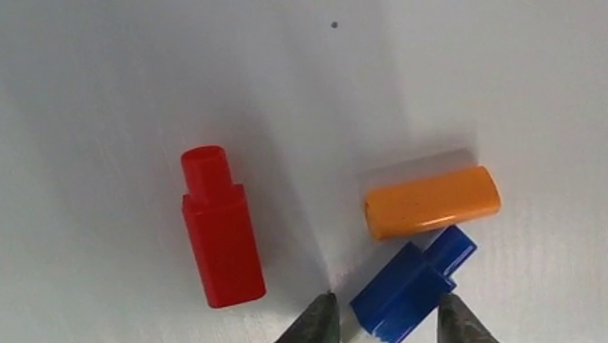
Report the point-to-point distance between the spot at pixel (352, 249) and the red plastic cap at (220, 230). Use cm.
3.3 centimetres.
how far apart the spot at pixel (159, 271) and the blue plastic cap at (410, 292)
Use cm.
5.8 centimetres.
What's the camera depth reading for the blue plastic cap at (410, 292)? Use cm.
14.0 centimetres.
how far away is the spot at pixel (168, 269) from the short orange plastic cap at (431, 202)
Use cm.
6.1 centimetres.
